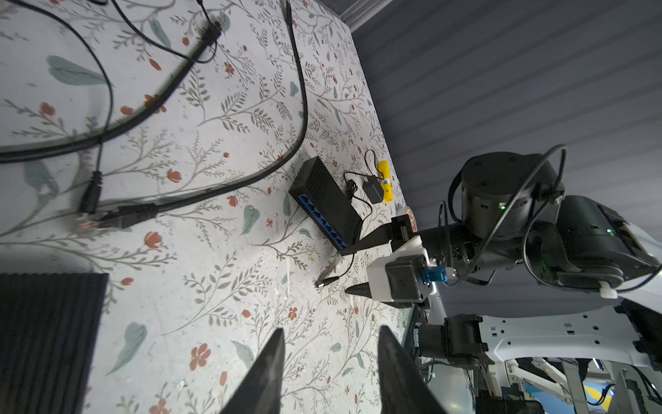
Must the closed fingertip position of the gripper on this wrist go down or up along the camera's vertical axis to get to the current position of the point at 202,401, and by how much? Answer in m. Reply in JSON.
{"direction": "down", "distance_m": 0.090}

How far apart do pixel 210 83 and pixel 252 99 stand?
56 millimetres

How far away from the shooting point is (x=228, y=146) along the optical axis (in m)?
0.252

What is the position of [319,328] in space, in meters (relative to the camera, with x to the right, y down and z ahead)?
(-0.015, 0.147, 0.301)

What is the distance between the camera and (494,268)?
25.5 centimetres

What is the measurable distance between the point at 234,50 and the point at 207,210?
20.0cm

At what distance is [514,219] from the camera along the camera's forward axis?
20.7cm

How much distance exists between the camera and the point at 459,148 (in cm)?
65.6

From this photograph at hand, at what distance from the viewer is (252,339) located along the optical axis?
0.736ft

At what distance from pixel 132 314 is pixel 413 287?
8.29 inches

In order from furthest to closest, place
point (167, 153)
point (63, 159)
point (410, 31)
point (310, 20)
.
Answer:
point (410, 31)
point (310, 20)
point (167, 153)
point (63, 159)

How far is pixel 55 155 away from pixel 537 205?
1.170ft

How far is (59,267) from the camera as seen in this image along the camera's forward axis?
0.451 ft

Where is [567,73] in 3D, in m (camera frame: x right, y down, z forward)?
(0.526, -0.278, 0.516)

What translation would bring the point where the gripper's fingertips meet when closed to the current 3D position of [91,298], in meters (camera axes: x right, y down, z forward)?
(-0.129, -0.005, 0.032)

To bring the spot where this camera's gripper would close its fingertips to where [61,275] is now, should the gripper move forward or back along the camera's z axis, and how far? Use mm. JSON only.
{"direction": "forward", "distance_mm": 26}

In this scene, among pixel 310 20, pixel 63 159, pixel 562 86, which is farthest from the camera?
pixel 562 86

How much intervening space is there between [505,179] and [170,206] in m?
0.282

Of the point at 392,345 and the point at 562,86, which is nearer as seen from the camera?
the point at 392,345

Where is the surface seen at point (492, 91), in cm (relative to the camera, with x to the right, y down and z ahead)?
(40.8, -27.3, 58.7)

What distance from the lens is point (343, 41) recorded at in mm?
606

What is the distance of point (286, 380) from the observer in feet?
0.805

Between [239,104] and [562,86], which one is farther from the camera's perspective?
[562,86]

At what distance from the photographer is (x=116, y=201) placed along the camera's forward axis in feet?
0.543

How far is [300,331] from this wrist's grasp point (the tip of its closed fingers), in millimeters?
204

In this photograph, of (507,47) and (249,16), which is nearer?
(249,16)
